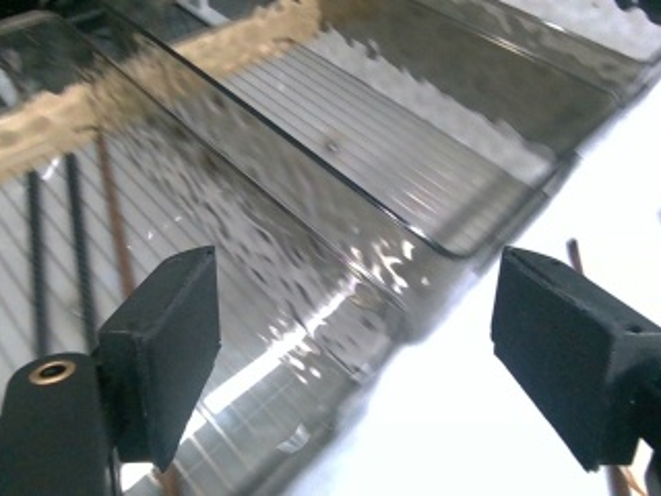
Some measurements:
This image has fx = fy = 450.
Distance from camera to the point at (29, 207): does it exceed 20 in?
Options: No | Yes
No
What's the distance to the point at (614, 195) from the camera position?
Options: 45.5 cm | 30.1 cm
30.1 cm
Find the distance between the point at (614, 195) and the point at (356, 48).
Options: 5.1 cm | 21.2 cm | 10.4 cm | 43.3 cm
21.2 cm
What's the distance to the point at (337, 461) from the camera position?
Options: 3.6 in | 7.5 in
7.5 in
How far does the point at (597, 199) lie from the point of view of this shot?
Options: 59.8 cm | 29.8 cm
29.8 cm
